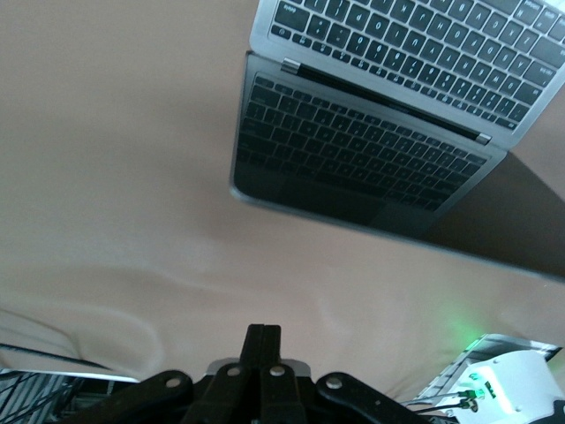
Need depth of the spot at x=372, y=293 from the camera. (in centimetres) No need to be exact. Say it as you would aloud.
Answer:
forty-nine centimetres
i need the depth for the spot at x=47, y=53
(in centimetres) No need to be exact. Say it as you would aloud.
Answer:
twenty-eight centimetres
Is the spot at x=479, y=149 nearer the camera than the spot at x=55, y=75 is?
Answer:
no
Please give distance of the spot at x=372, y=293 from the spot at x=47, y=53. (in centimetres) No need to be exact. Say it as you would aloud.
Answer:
forty-five centimetres
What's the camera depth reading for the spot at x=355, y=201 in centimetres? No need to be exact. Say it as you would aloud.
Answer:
eighteen centimetres
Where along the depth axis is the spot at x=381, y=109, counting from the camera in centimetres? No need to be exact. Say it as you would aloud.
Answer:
thirty-two centimetres
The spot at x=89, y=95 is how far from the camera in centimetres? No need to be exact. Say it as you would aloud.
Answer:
thirty centimetres
